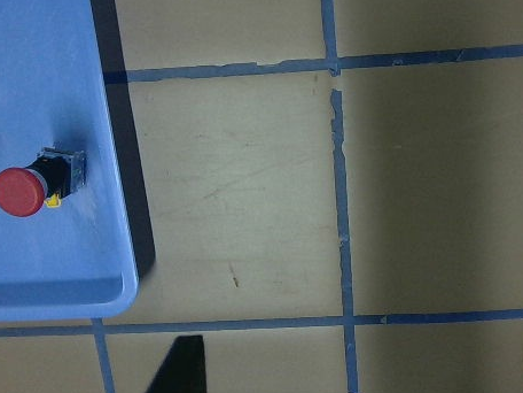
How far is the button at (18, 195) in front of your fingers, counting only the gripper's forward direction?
~0.232m
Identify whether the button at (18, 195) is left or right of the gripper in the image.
left
